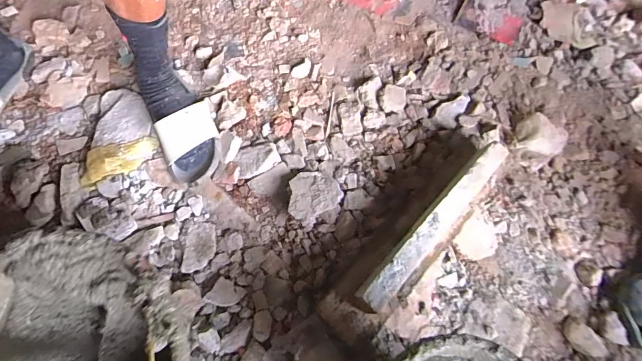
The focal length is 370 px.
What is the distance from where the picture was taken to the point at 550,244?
72.5 cm

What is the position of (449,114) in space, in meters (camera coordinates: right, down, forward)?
(0.266, -0.140, 0.793)

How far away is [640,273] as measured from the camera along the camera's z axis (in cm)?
72.1

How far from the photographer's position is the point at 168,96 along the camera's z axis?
640mm

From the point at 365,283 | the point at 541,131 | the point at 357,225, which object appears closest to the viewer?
the point at 365,283

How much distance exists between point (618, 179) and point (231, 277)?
807 millimetres

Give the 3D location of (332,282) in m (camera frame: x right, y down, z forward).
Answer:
(0.018, 0.172, 0.628)

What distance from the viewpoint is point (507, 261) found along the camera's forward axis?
698 millimetres

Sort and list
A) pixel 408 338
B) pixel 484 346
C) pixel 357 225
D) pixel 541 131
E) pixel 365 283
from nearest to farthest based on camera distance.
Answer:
pixel 484 346
pixel 365 283
pixel 408 338
pixel 357 225
pixel 541 131

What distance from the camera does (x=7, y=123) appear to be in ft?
2.274

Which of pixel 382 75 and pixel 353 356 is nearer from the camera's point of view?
pixel 353 356

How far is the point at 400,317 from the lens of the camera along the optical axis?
623 mm

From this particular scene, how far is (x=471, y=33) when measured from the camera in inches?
35.65

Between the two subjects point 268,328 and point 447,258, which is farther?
point 447,258

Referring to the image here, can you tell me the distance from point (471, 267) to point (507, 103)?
388 millimetres

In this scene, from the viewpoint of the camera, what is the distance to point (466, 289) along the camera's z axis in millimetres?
662

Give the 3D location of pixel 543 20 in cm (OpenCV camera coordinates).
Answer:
(54.8, -39.9, 95.0)

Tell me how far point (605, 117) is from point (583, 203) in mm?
230

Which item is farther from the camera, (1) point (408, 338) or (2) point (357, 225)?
(2) point (357, 225)

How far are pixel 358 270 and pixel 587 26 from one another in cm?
86.7

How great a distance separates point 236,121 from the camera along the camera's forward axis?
722 mm

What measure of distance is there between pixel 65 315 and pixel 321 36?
0.731 meters

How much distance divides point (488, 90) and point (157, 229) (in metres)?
0.759
